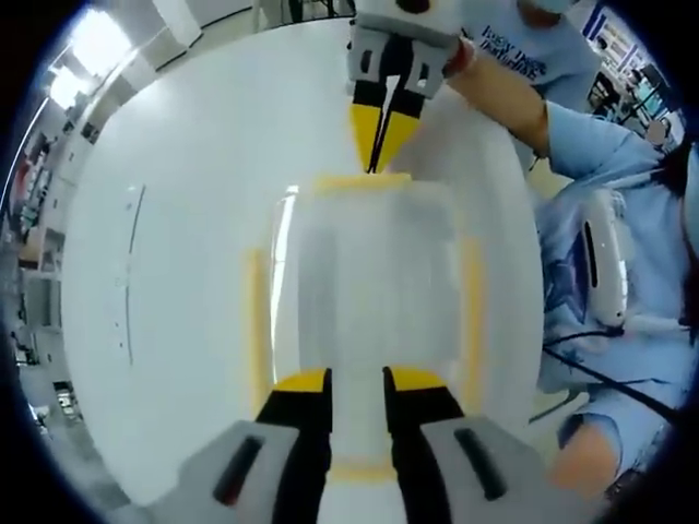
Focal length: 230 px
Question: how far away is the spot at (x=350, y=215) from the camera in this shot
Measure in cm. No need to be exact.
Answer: Depth: 22 centimeters.

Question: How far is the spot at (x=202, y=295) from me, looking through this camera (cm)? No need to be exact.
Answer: Estimated at 22 centimeters.

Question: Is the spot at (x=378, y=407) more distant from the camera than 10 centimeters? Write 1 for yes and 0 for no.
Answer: 1

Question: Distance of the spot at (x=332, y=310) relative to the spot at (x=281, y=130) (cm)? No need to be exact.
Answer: Around 22 centimeters, point to point.

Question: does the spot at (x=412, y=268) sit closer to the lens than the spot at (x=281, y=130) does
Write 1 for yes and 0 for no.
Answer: 1

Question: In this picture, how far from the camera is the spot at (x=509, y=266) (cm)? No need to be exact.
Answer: Roughly 20 centimeters.

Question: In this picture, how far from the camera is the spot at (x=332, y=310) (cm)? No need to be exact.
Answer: Looks like 21 centimeters.

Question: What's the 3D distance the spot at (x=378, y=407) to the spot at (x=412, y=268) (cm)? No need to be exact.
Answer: Around 14 centimeters, point to point.

